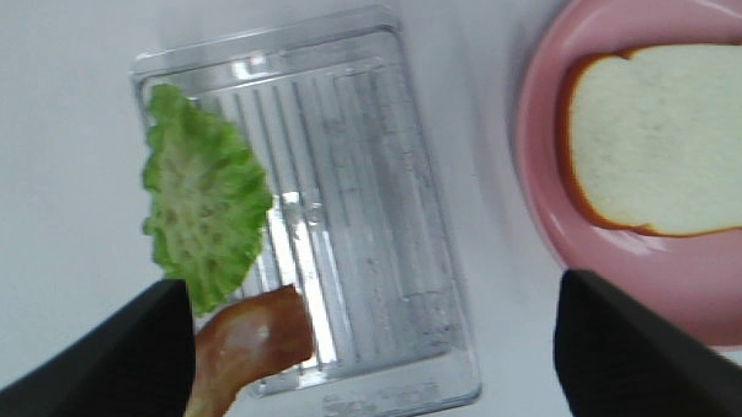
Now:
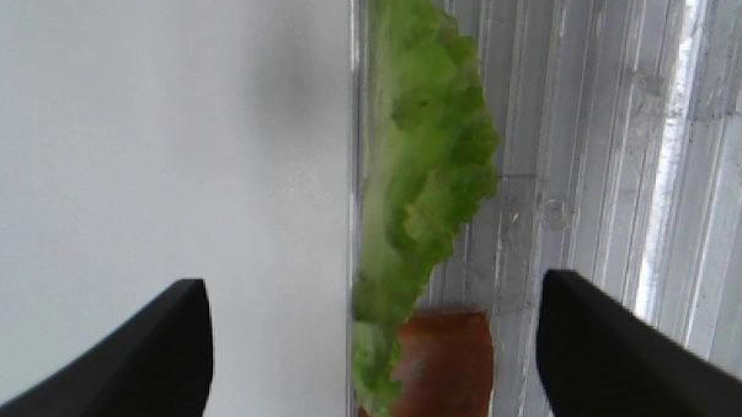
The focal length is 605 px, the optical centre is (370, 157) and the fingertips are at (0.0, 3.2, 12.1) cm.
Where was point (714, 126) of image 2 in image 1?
[380, 142]
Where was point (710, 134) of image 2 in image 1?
[379, 147]
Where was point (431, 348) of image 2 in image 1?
[267, 316]
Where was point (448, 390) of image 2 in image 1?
[283, 343]
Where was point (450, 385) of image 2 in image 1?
[283, 339]
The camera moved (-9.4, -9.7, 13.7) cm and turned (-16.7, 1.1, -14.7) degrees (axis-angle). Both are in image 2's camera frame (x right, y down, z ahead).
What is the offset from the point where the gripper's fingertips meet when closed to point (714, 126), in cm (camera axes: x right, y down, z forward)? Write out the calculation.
Same point in image 1: (380, 142)
Lens distortion: small
Without the rotation = (380, 142) rotated by (16.7, -1.1, 14.7) degrees = (396, -37)
Parallax in x = 396 − 714 = -318 px
Pixels from centre = 396 − 370 = 26 px
Depth = (focal length × move right − pixels from centre × move ahead) / parallax = (605 × (-9.4) − 26 × 13.7) / (-318) = (-5687 − 356.2) / (-318) = -6043.2 / (-318) = 19.0 cm
Right of the camera = (x − centre x) × depth / focal length = (714 − 370) × 19.0 / 605 = 10.8 cm
Down from the camera = (y − centre y) × depth / focal length = (126 − 157) × 19.0 / 605 = -1.0 cm
From the fingertips = (right, down, depth) − fingertips = (10.8, -1.0, 19.0) − (0.0, 3.2, 12.1) = (10.8, -4.2, 6.9) cm
Would closing now pinch that exact spot? no
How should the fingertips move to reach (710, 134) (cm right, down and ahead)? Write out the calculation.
Same point in image 1: (379, 147)
Lens distortion: small
Without the rotation = (379, 147) rotated by (16.7, -1.1, 14.7) degrees = (393, -32)
Parallax in x = 393 − 710 = -317 px
Pixels from centre = 393 − 370 = 23 px
Depth = (focal length × move right − pixels from centre × move ahead) / parallax = (605 × (-9.4) − 23 × 13.7) / (-317) = (-5687 − 315.1) / (-317) = -6002.1 / (-317) = 18.9 cm
Right of the camera = (x − centre x) × depth / focal length = (710 − 370) × 18.9 / 605 = 10.6 cm
Down from the camera = (y − centre y) × depth / focal length = (134 − 157) × 18.9 / 605 = -0.7 cm
From the fingertips = (right, down, depth) − fingertips = (10.6, -0.7, 18.9) − (0.0, 3.2, 12.1) = (10.6, -3.9, 6.8) cm
Would closing now pinch that exact spot? no
